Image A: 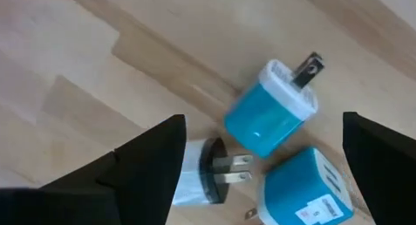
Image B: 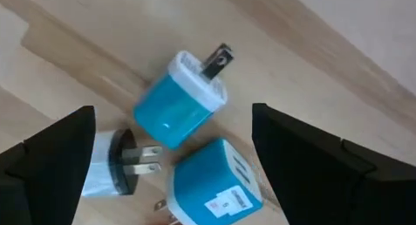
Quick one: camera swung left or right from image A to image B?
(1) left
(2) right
(2) right
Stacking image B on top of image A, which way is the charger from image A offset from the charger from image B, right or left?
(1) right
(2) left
(1) right
